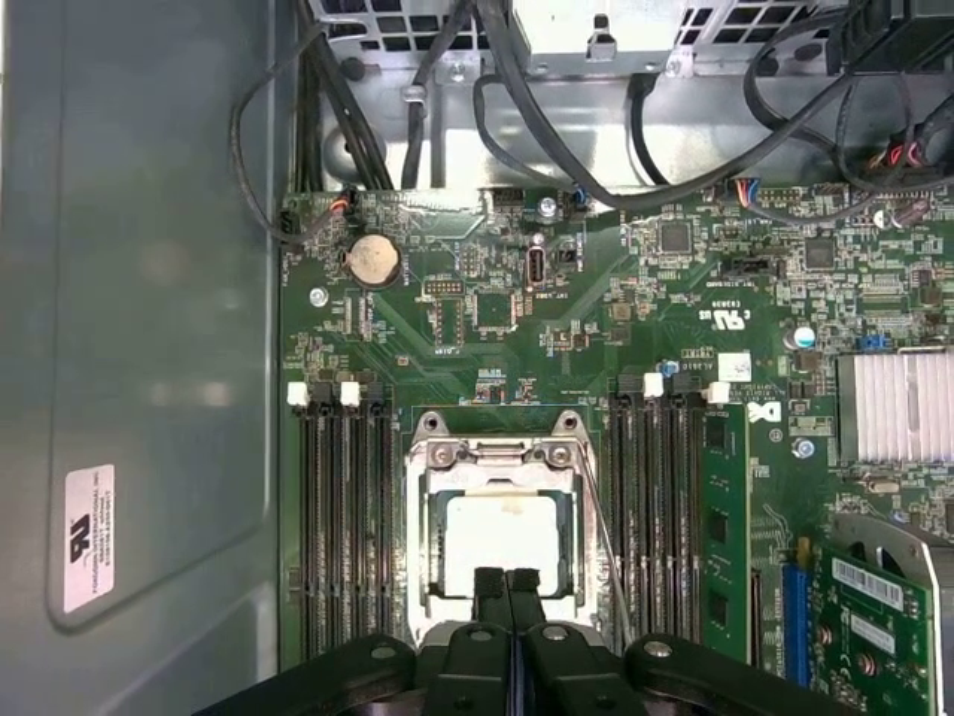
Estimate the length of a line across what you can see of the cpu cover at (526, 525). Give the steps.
True size ≈ 7.6 cm
Opposite edges: (405, 527), (596, 525)
Size in pixels = √((596 - 405)² + (527 - 525)²) = 191 px
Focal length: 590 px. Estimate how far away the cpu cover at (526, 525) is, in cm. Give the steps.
Depth = focal length × true size / size in pixels = 590 × 7.6 / 191 = 23.5 cm
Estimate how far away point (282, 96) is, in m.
0.250
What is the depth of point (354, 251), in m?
0.238
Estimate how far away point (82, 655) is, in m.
0.130
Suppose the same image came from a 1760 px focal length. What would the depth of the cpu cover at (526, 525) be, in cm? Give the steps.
Depth = focal length × true size / size in pixels = 1760 × 7.6 / 191 = 70.0 cm
